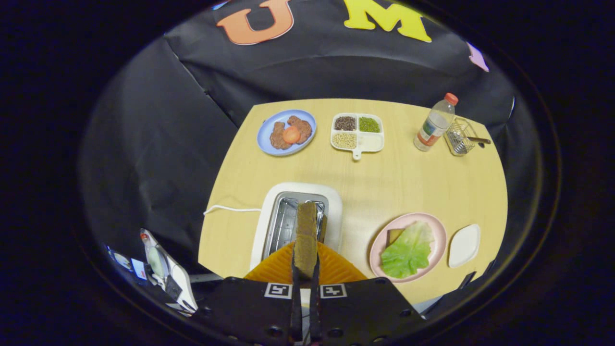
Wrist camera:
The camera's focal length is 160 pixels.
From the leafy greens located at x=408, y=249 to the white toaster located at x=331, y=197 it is 25.0cm.
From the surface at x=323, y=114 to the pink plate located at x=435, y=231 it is 55.3cm.
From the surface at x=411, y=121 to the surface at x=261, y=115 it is 58.4cm.
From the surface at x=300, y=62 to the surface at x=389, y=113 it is 42.5cm.
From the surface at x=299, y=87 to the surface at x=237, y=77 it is 30.2cm.
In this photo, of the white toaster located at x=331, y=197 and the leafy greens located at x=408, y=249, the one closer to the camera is the white toaster.
